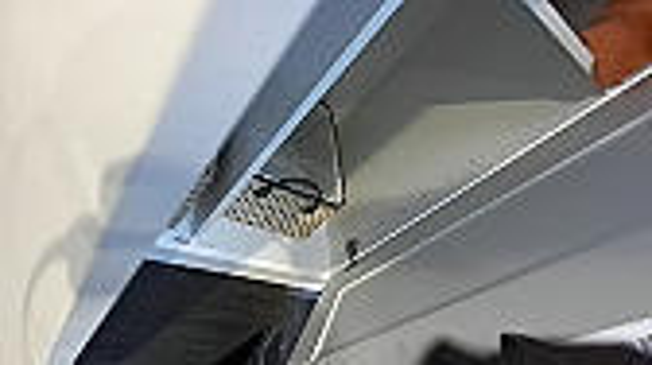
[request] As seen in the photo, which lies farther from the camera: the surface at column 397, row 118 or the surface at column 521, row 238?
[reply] The surface at column 397, row 118.
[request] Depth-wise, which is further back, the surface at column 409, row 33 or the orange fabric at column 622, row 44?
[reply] The surface at column 409, row 33.
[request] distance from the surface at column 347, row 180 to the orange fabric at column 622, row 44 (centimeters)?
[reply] 67.3 centimeters.
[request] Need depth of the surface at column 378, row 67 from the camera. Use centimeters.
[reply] 100.1 centimeters.
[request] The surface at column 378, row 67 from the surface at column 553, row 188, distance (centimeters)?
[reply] 63.9 centimeters.
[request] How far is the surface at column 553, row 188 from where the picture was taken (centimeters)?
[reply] 49.4 centimeters.
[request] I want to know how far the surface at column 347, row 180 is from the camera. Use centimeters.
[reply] 103.9 centimeters.
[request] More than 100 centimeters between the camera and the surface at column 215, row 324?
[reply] No.
